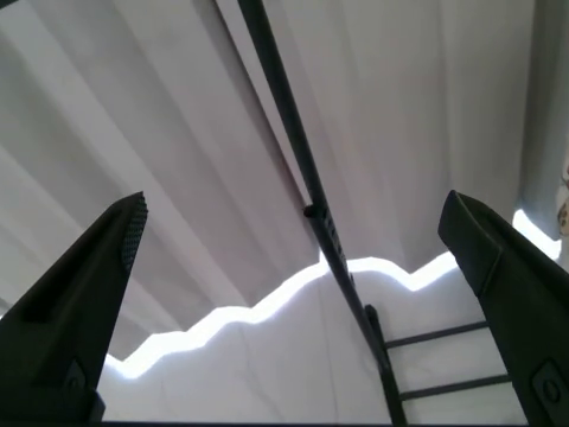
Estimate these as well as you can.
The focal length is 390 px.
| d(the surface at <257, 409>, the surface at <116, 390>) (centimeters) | 48 |
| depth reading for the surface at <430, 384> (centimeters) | 101 |
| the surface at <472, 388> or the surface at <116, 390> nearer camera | surface at <472, 388> |
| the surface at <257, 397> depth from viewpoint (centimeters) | 109 |
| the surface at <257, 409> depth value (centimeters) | 108 |
